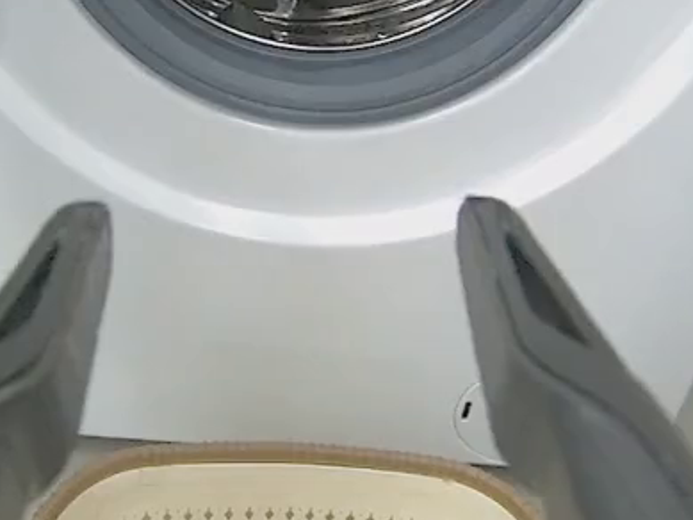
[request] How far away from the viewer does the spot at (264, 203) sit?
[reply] 569 millimetres
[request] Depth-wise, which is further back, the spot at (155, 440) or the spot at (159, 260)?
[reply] the spot at (155, 440)
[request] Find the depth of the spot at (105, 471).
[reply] 511 millimetres
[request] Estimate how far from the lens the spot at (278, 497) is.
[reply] 553 millimetres
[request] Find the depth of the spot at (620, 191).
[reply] 549 millimetres
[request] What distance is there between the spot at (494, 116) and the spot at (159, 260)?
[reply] 237 millimetres
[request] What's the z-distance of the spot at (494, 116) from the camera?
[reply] 535 millimetres
